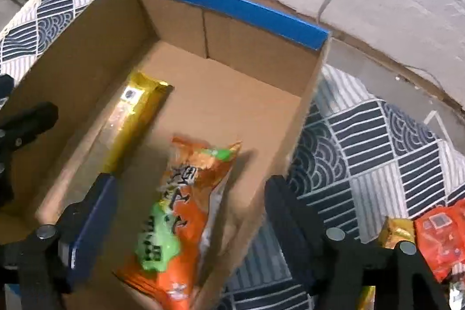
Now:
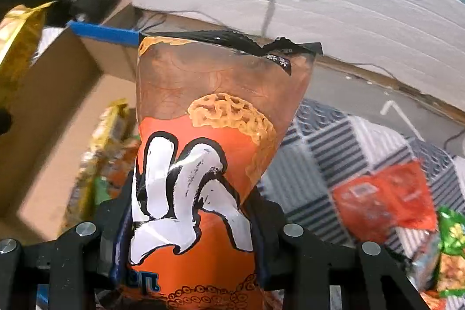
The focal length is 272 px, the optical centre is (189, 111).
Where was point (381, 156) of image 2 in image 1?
[455, 186]
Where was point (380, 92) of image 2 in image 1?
[426, 100]
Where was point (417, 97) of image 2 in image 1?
[458, 112]
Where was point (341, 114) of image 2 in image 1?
[431, 136]
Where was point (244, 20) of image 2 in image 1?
out of view
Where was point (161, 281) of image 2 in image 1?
moved
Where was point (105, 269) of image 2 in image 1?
on the gripper
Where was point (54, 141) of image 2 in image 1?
[90, 122]
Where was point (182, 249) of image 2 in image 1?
out of view
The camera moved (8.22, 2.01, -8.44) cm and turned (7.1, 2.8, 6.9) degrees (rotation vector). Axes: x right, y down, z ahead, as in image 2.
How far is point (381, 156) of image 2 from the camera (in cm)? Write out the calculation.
Same point in image 1: (455, 186)
Lens distortion: too large to triangulate
Estimated depth ≈ 29.7 cm
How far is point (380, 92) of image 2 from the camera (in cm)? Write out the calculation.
Same point in image 1: (426, 100)
Lens distortion: too large to triangulate
Estimated depth ≈ 76.4 cm
